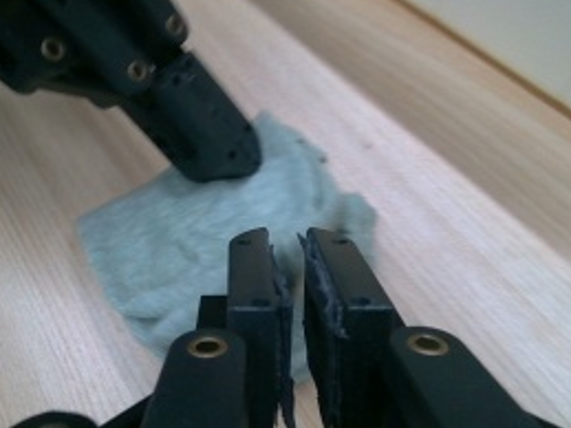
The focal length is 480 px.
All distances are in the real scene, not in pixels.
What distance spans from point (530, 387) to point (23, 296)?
0.544ft

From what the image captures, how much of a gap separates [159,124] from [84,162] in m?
0.06

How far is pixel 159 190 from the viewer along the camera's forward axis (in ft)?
0.51

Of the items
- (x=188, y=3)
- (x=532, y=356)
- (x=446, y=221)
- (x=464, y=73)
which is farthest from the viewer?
(x=188, y=3)

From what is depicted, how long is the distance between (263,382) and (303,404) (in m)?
0.08

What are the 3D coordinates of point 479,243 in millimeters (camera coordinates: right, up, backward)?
(62, -10, -159)

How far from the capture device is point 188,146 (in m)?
0.15

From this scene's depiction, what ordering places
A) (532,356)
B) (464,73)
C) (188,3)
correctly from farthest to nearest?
1. (188,3)
2. (464,73)
3. (532,356)

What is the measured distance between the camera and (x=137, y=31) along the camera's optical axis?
12.8 cm

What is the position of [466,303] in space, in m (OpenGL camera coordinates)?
(0.055, -0.027, -0.151)

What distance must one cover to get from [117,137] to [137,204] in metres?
0.05

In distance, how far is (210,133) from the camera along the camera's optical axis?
0.14 m

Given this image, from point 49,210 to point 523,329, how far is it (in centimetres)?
16.8

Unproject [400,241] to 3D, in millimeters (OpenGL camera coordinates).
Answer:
(37, -9, -162)

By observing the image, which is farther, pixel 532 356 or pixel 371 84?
pixel 371 84

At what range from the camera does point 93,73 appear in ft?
0.41

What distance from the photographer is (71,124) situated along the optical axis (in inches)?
7.75

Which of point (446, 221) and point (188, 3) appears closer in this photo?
point (446, 221)

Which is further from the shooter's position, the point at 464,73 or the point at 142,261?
the point at 464,73

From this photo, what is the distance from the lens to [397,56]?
0.647ft

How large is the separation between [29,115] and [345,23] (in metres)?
0.14

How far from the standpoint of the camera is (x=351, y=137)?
0.595 ft

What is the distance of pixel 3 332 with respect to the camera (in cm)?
15.8
